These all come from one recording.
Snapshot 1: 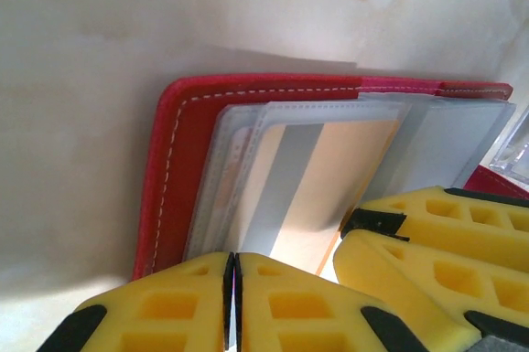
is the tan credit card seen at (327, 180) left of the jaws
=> No.
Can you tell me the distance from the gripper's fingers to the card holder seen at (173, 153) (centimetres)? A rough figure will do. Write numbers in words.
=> Four centimetres.
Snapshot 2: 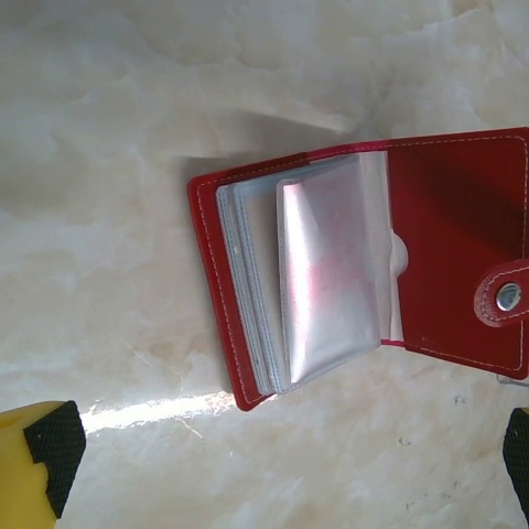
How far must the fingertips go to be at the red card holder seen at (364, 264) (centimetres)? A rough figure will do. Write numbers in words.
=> Twelve centimetres.
